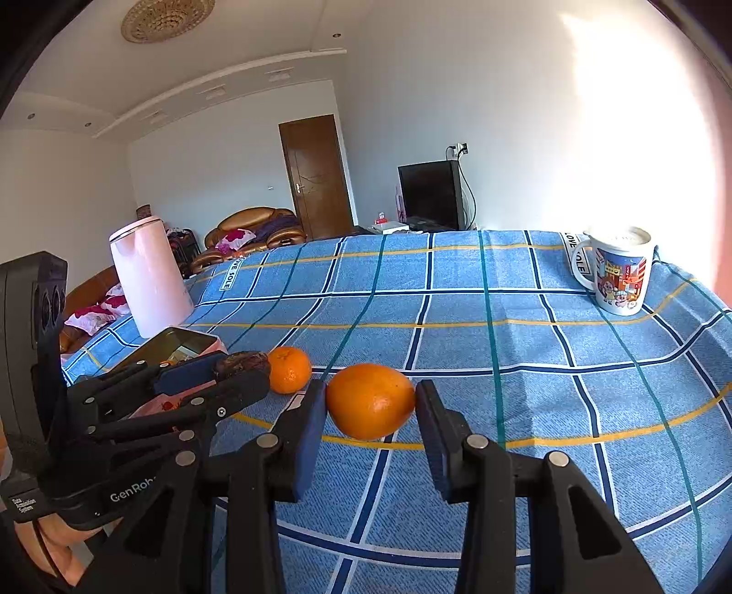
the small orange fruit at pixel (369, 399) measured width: 0.036 meters
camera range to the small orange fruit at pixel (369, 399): 0.107 meters
